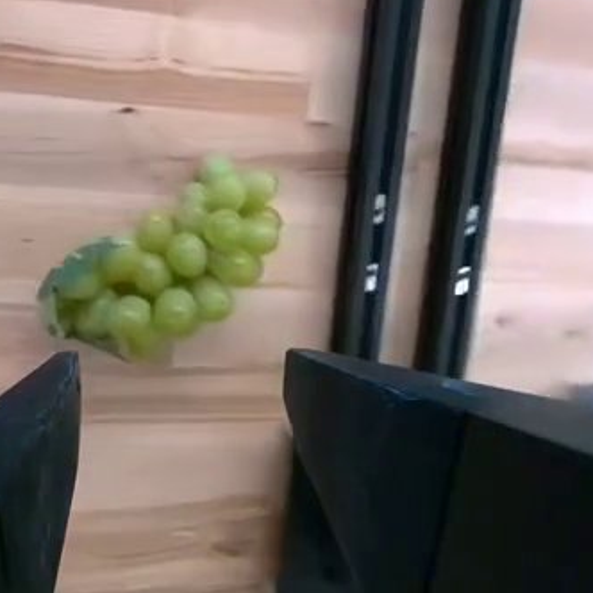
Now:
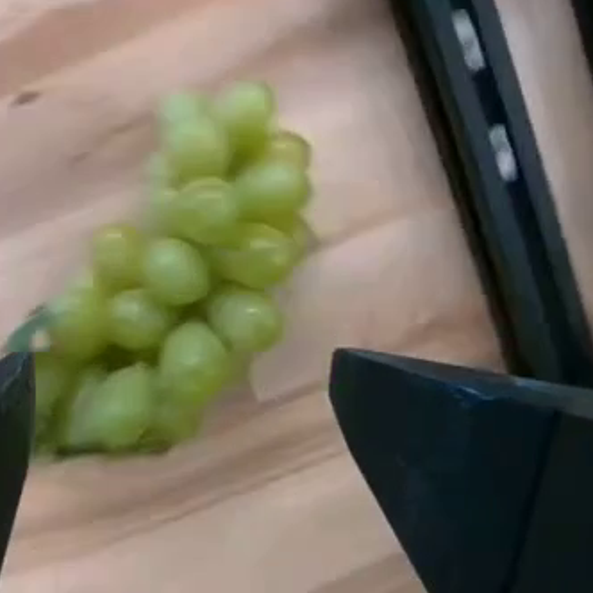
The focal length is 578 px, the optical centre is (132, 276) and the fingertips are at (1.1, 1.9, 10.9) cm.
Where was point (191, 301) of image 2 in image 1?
[189, 275]
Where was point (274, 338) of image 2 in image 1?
[222, 317]
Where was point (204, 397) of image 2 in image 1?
[174, 333]
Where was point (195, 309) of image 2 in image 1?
[186, 282]
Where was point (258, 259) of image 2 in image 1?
[235, 269]
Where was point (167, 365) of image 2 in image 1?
[160, 305]
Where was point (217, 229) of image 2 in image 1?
[229, 241]
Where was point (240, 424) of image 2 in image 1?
[155, 376]
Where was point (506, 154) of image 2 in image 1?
[372, 279]
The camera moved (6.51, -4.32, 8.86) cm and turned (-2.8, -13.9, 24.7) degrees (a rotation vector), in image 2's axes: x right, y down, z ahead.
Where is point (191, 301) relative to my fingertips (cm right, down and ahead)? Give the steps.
In image 1: (189, 275)
Lens distortion: small
Corrected for the turn = (189, 275) rotated by (2.8, 13.9, -24.7) degrees = (320, 191)
Shift in x = 320 - 191 = 129 px
Pixels from centre = 320 - 132 = 188 px
Depth = (focal length × move right - pixels from centre × move ahead) / shift = (578 × 6.51 - 188 × 8.86) / 129 = (3762.78 - 1665.68) / 129 = 2097.1 / 129 = 16.3 cm
Right of the camera = (x - centre x) × depth / focal length = (191 - 132) × 16.3 / 578 = 1.7 cm
Down from the camera = (y - centre y) × depth / focal length = (301 - 276) × 16.3 / 578 = 0.7 cm
From the fingertips = (right, down, depth) - fingertips = (1.7, 0.7, 16.3) - (1.1, 1.9, 10.9) = (0.6, -1.2, 5.4) cm
Is that point where the fingertips would close? no
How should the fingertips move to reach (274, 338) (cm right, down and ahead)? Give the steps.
In image 1: (222, 317)
Lens distortion: small
Corrected for the turn = (222, 317) rotated by (2.8, 13.9, -24.7) degrees = (373, 216)
Shift in y = 216 - 338 = -122 px
Pixels from centre = 216 - 276 = -60 px
Depth = (focal length × move down - pixels from centre × move ahead) / shift = (578 × (-4.32) - (-60) × 8.86) / (-122) = (-2496.96 - (-531.6)) / (-122) = -1965.36 / (-122) = 16.1 cm
Right of the camera = (x - centre x) × depth / focal length = (274 - 132) × 16.1 / 578 = 4.0 cm
Down from the camera = (y - centre y) × depth / focal length = (338 - 276) × 16.1 / 578 = 1.7 cm
From the fingertips = (right, down, depth) - fingertips = (4.0, 1.7, 16.1) - (1.1, 1.9, 10.9) = (2.9, -0.2, 5.2) cm
Is that point where the fingertips would close? no
